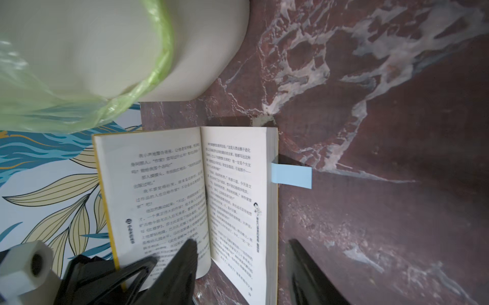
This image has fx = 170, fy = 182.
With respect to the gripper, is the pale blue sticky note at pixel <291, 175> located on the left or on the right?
Should be right.
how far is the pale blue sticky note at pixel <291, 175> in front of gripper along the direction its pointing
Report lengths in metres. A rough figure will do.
Something like 0.08 m.
